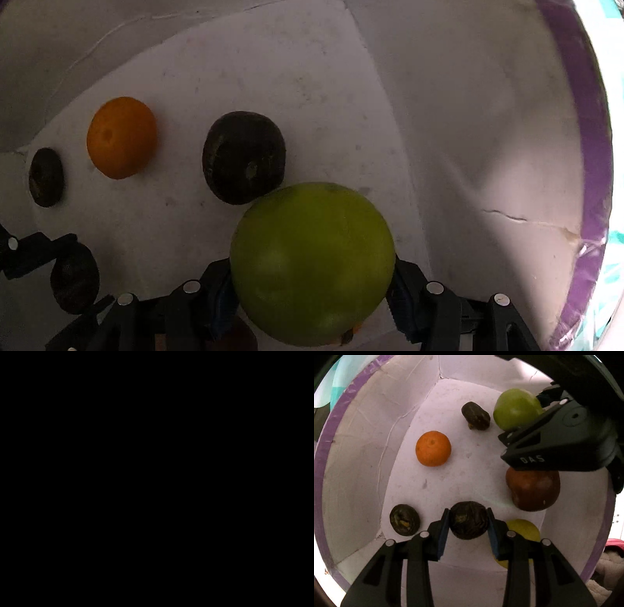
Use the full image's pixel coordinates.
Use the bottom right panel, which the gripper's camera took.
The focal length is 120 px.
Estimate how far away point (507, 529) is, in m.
0.083
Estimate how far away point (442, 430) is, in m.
0.156
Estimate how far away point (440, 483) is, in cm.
15.3
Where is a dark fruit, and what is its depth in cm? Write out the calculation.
Location: (468, 520)
Edges: (449, 520), (487, 520)
Span in the image = 487 − 449 = 38 px
Physical span ≈ 3.3 cm
Depth = focal length × physical span ÷ span in the image = 120 × 3.3 ÷ 38 = 10.4 cm
